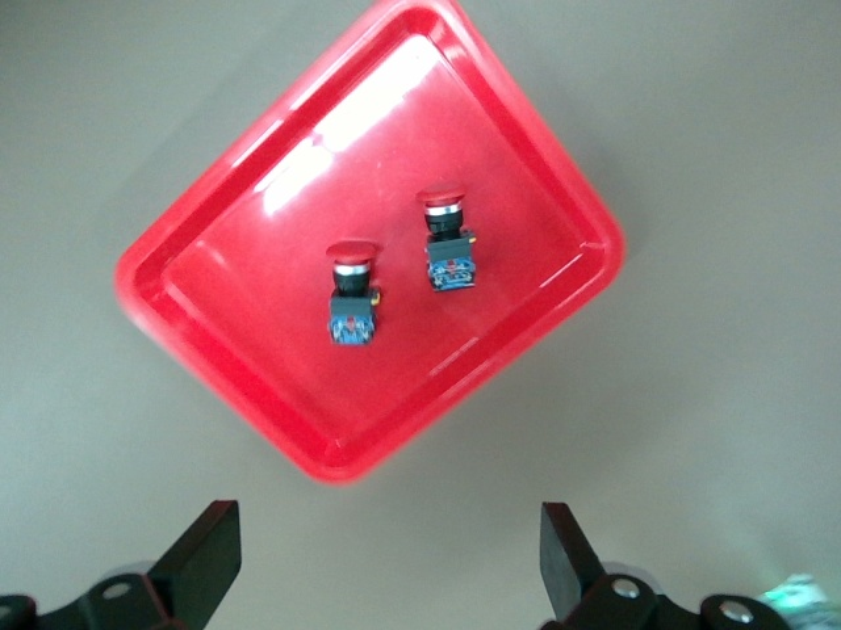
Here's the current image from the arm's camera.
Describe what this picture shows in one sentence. A red tray holding two red-topped push-button switches sits on a plain grey-green surface, with black gripper fingers at the bottom edge.
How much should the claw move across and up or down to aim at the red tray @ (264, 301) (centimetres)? 12.2 to the left; 5.6 up
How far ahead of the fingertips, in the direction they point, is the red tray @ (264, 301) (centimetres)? 26.2
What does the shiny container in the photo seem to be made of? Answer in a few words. Glossy plastic
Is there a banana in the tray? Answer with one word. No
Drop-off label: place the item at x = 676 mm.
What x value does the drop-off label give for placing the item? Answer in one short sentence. The label gives an x value of 676 mm.
